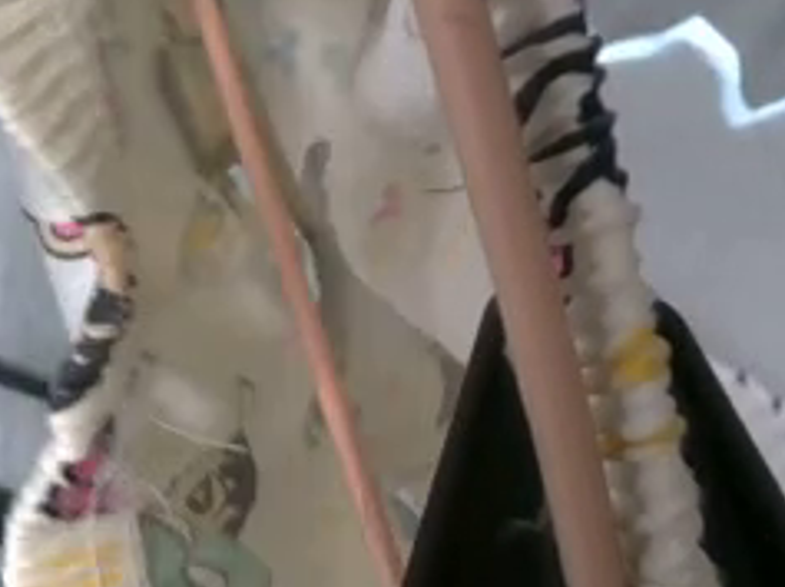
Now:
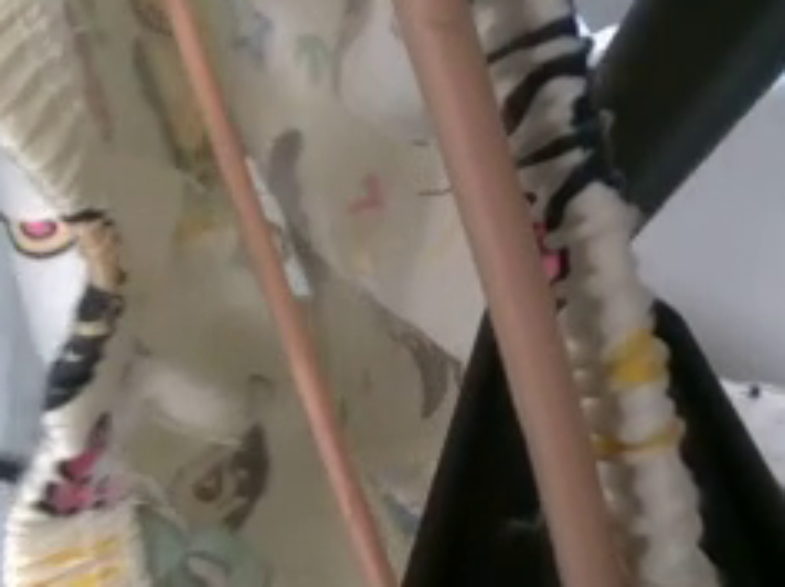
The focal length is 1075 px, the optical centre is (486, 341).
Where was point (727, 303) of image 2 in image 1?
[694, 315]
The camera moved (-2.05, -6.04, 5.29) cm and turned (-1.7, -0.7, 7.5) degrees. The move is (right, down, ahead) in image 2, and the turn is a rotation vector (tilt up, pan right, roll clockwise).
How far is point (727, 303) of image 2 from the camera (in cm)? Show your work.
In image 1: (694, 315)
Lens distortion: small
Without the rotation = (694, 315) rotated by (1.7, 0.7, -7.5) degrees = (701, 255)
Shift in y = 255 − 303 = -48 px
Pixels from centre = 255 − 341 = -86 px
Depth = (focal length × move down − pixels from centre × move ahead) ÷ shift = (1075 × (-6.04) − (-86) × 5.29) ÷ (-48) = (-6493 − (-454.94)) ÷ (-48) = -6038.06 ÷ (-48) = 125.8 cm
